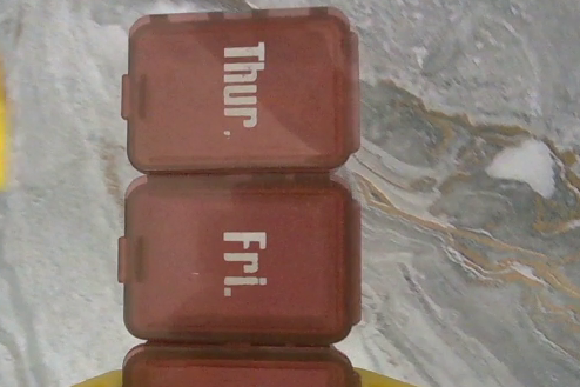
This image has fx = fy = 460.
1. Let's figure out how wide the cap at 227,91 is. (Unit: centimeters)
2.7
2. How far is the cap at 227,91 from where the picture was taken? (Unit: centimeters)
7.7
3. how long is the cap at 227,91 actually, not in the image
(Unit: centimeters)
4.0
